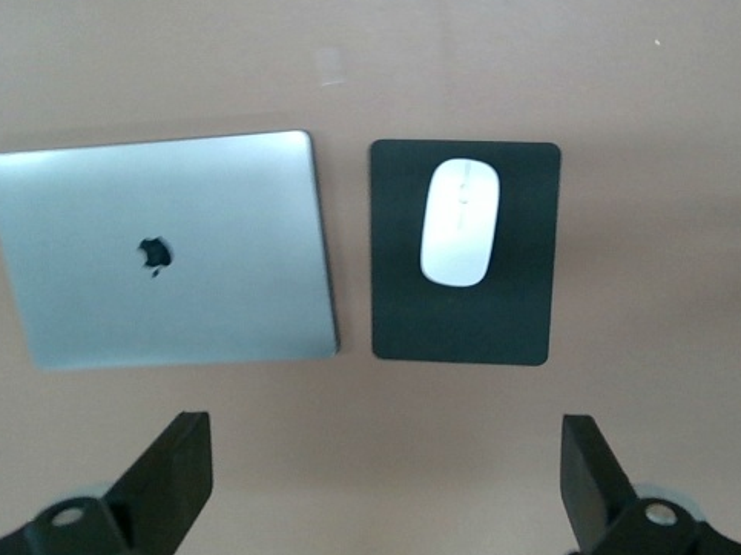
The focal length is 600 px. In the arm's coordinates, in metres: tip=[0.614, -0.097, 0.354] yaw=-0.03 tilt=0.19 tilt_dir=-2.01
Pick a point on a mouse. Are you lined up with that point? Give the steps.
Mouse: pixel (462, 193)
Where the gripper would land: (445, 167)
Offset right in the picture ~ 0.015 m
Offset up in the picture ~ -0.023 m
Picture right, in the arm's axes = (cos(yaw), sin(yaw)) = (cos(-0.03), sin(-0.03)) = (1.000, -0.030)
Picture up, in the arm's axes = (-sin(yaw), cos(yaw)) = (0.030, 1.000)
Move = offset right * picture right + offset up * picture up = 0.015 * (1.000, -0.030) + (-0.023) * (0.030, 1.000) = (0.014, -0.023) m
Target = tip + move = (0.614, -0.097) + (0.014, -0.023) = (0.628, -0.120) m
Length of the move = sqrt(0.014**2 + (-0.023)**2) = 0.027 m
Lined up (within 0.02 m)? 0.027 >= 0.02, so no
